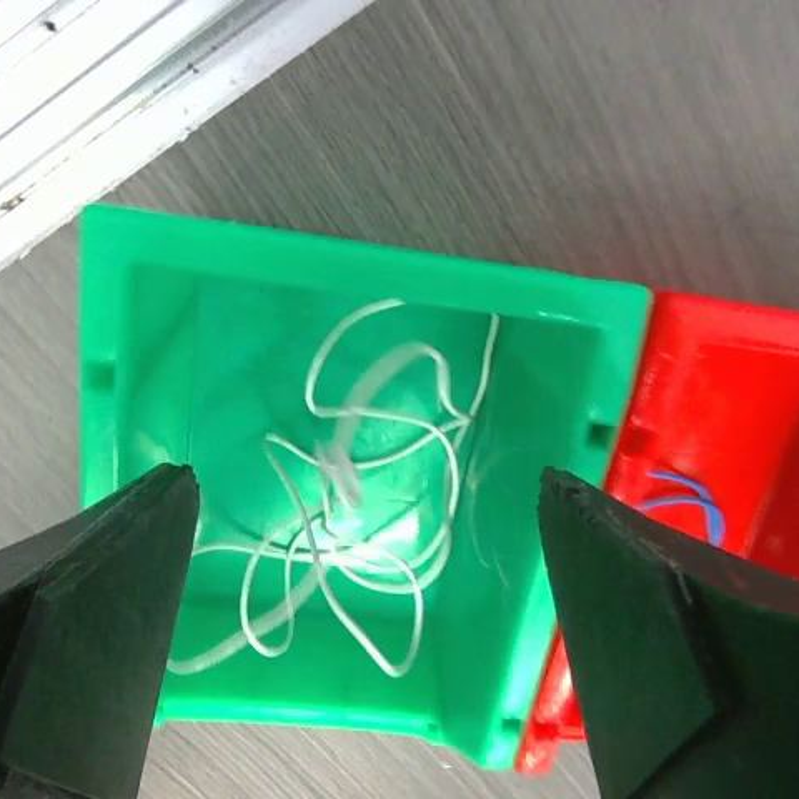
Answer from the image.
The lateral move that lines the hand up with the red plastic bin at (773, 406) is 6 inches right.
